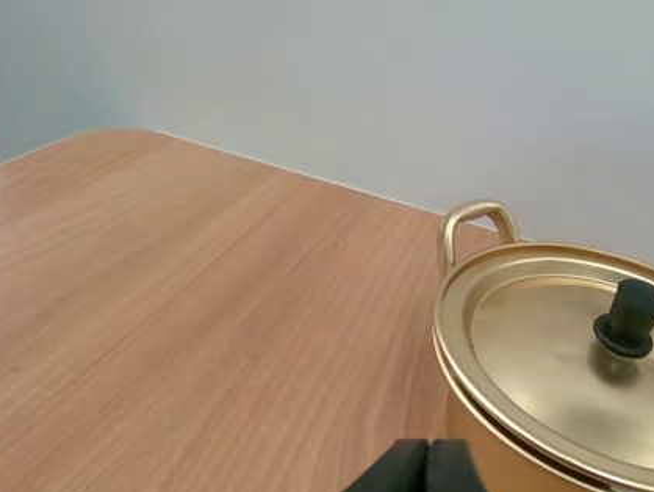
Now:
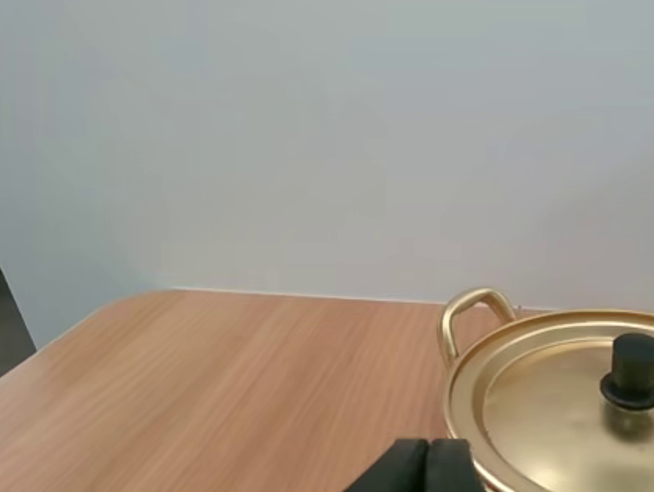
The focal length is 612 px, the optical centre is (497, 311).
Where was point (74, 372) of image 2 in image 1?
[40, 193]
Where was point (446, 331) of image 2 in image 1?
[448, 236]
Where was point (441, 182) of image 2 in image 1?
[466, 86]
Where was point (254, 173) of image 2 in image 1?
[270, 28]
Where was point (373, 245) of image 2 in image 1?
[380, 135]
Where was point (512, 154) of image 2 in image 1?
[545, 74]
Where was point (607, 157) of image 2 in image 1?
[641, 101]
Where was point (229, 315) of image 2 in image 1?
[215, 174]
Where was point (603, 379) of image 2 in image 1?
[597, 320]
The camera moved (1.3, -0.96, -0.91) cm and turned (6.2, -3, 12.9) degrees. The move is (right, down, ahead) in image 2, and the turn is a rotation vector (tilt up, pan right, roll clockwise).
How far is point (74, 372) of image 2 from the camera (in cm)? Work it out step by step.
In image 1: (40, 193)
Lens distortion: too large to triangulate
Estimated depth ≈ 40.6 cm
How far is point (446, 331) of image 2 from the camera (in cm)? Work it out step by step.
In image 1: (448, 236)
Lens distortion: small
Corrected for the turn = (448, 236) rotated by (-6.2, 3, -12.9) degrees = (472, 311)
Parallax in x = 472 - 446 = 26 px
Pixels from centre = 472 - 497 = -25 px
Depth = (focal length × move right - pixels from centre × move ahead) / parallax = (612 × 1.3 - (-25) × (-0.91)) / 26 = (795.6 - 22.75) / 26 = 772.85 / 26 = 29.7 cm
